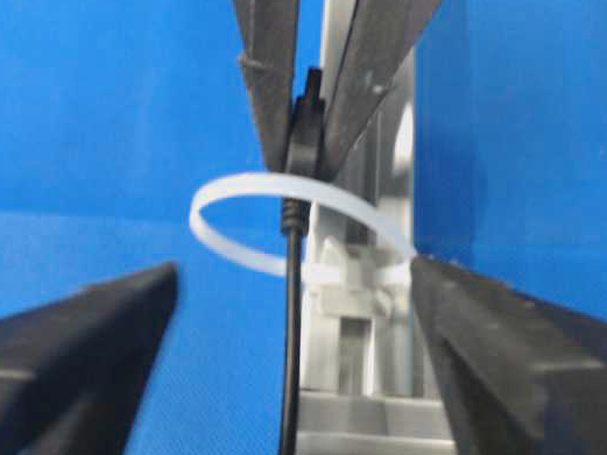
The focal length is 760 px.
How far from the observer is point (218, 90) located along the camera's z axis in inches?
10.46

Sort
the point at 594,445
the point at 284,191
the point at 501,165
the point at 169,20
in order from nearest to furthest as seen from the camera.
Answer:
1. the point at 594,445
2. the point at 284,191
3. the point at 501,165
4. the point at 169,20

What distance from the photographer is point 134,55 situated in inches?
10.77

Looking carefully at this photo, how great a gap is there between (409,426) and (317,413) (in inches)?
0.89

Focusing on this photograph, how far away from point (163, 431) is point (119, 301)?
0.11 meters

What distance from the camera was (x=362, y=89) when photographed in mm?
158

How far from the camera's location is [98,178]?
25.0 cm

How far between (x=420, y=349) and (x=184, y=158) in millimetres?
106

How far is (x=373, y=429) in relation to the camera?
185 millimetres

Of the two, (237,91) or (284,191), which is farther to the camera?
(237,91)

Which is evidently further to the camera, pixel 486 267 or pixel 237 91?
pixel 237 91

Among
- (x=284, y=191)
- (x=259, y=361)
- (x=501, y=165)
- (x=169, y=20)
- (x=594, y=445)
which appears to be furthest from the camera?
(x=169, y=20)

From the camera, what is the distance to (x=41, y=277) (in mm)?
233

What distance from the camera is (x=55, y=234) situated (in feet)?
0.79

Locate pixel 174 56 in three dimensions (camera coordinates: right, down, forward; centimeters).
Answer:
(-4.6, -6.1, 27.3)

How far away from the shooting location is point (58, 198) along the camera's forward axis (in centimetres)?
24.7

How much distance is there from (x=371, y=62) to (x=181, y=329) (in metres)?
0.11

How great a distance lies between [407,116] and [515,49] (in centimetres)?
7.1

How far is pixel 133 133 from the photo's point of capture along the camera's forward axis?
25.8 centimetres

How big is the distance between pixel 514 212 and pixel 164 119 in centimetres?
12.0

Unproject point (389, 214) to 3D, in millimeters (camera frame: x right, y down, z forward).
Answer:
(24, -4, 213)

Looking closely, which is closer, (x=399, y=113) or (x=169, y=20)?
(x=399, y=113)

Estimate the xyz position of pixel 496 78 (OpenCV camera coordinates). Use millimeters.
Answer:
(67, -52, 265)
